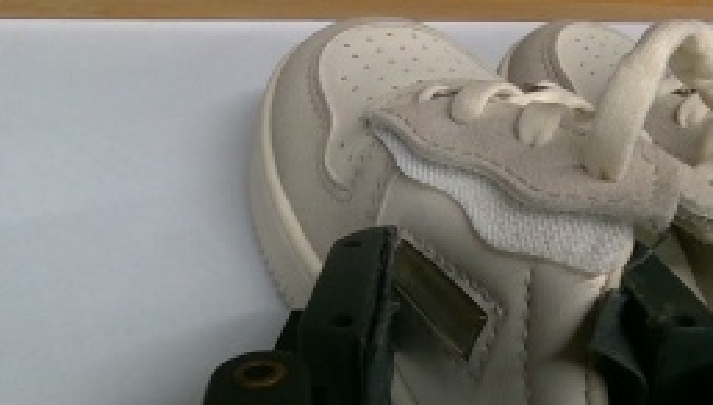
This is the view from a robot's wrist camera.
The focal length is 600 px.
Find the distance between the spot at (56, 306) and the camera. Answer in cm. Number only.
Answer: 12.8
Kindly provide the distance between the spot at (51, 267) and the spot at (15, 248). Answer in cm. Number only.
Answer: 0.8
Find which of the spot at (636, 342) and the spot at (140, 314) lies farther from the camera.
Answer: spot at (140, 314)
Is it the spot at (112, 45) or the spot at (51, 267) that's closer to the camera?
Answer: spot at (51, 267)
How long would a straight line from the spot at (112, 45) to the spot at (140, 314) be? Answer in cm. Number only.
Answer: 8.6
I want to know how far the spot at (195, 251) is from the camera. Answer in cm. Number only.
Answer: 14.3
